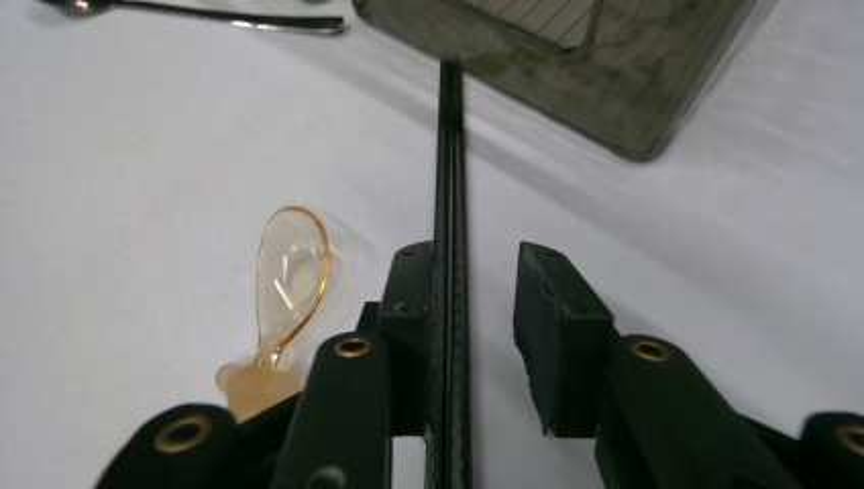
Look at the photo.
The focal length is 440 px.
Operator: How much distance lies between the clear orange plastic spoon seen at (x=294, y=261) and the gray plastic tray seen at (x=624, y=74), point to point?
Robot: Estimated: 0.123 m.
